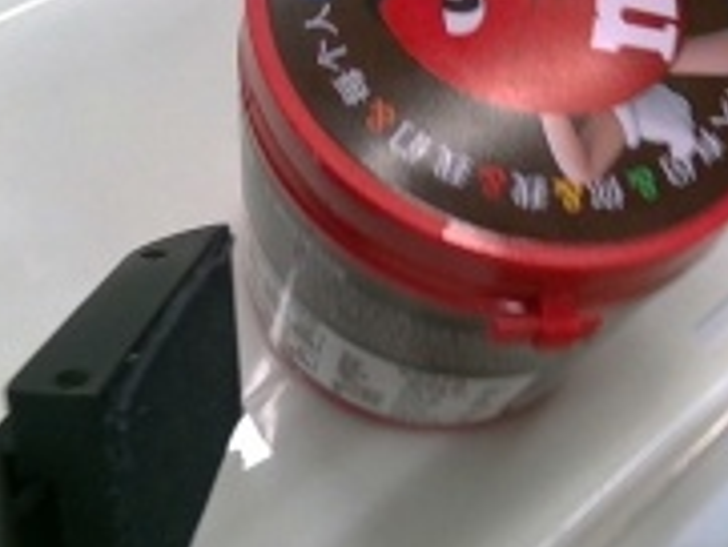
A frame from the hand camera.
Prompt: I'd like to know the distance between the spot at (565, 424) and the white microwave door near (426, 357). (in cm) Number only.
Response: white microwave door not visible

Prompt: Tell me how far into the scene the spot at (653, 46) sits, measured from the camera. (in cm) Number only.
Response: 10.2

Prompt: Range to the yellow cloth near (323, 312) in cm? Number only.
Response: no yellow cloth visible

